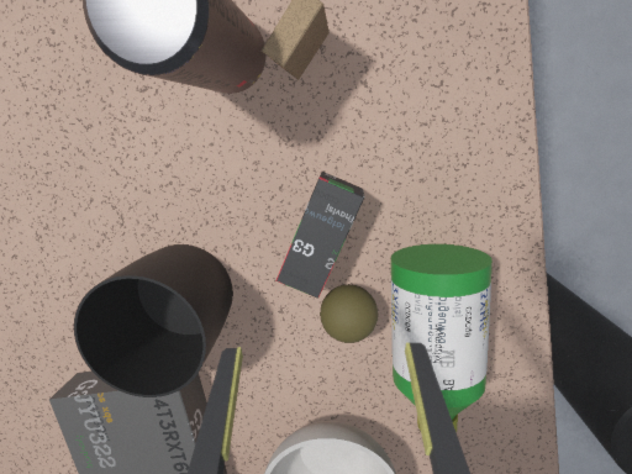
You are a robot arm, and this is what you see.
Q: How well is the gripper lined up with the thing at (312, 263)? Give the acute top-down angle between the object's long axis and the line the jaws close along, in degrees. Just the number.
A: 66
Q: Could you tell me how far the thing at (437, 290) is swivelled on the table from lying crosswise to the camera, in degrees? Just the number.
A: 86
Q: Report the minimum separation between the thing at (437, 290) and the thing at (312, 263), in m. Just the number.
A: 0.04
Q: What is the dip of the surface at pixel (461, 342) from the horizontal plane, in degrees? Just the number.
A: 12
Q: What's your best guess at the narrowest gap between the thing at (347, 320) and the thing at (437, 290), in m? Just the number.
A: 0.01
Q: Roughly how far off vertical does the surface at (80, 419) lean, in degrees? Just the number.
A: 90
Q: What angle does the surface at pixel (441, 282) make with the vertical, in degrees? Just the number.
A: 80
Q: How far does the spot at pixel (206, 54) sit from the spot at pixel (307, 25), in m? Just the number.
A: 0.06
